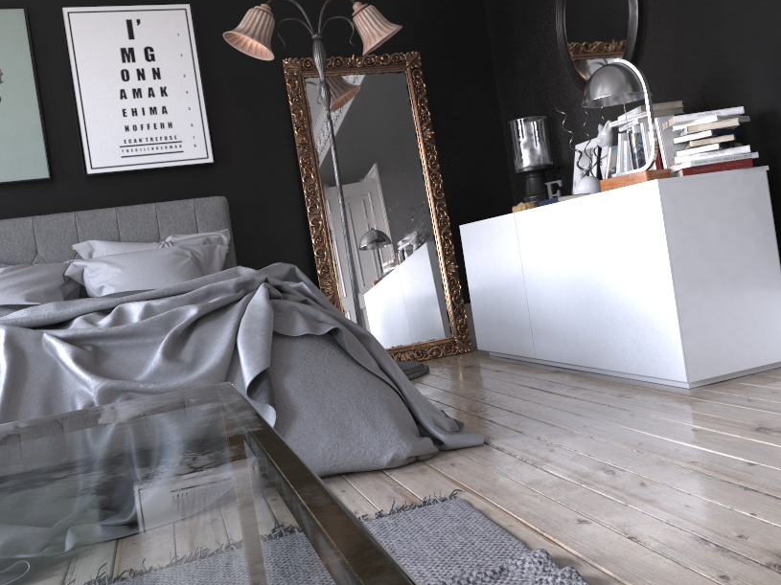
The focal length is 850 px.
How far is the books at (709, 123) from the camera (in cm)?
377.1
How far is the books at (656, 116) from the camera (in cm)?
420.6
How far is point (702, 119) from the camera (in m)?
3.747
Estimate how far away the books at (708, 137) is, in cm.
376.3
